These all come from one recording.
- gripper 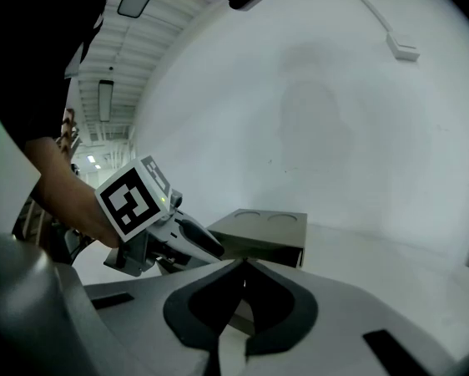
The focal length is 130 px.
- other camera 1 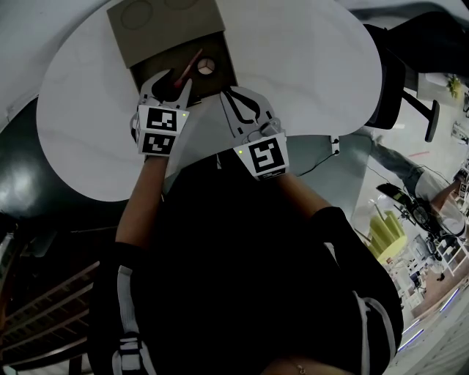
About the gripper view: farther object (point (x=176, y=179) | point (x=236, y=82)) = point (x=176, y=179)
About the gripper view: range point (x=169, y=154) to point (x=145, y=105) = 1.247 m
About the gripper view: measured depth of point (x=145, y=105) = 1.416 m
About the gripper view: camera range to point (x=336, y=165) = 0.284 m
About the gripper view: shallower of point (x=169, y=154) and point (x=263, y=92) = point (x=263, y=92)
